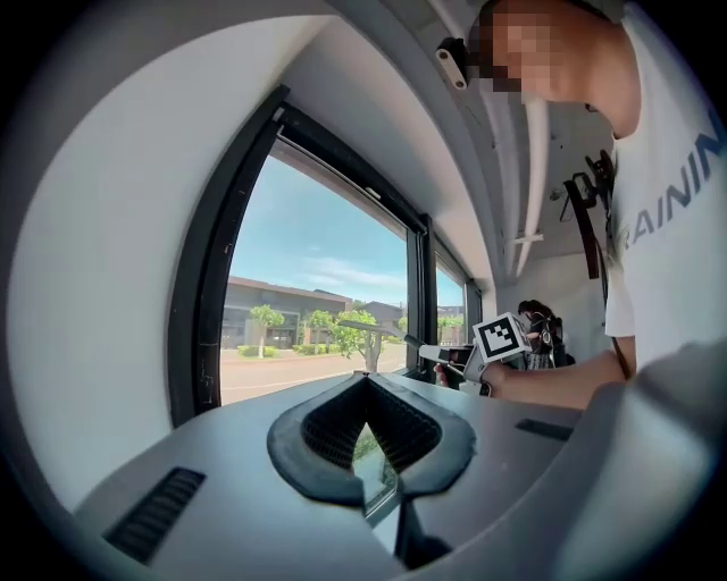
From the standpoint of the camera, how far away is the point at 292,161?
1.498 feet

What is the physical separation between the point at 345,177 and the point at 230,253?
451 mm

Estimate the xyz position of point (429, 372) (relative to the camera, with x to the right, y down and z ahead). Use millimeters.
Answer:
(325, 420, 777)

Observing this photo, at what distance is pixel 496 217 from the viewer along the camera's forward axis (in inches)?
46.42

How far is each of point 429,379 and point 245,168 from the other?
1.039 m

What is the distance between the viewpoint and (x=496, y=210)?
109.6 centimetres

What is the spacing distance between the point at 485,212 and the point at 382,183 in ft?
3.502

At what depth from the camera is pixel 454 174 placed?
62.0 centimetres

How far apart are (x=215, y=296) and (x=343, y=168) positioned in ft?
1.701

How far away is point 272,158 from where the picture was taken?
0.405m

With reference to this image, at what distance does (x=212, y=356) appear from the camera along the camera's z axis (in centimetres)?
21.6

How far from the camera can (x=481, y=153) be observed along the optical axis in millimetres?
674

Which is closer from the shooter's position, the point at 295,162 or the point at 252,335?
the point at 252,335

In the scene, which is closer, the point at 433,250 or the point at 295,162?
the point at 295,162

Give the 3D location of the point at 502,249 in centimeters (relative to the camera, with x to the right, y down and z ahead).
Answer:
(164.2, -47.7, 170.0)

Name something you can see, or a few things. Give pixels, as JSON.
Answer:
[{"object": "squeegee", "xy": [381, 328]}]

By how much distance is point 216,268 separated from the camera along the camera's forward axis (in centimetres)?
23.6

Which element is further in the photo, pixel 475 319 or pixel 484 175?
pixel 475 319
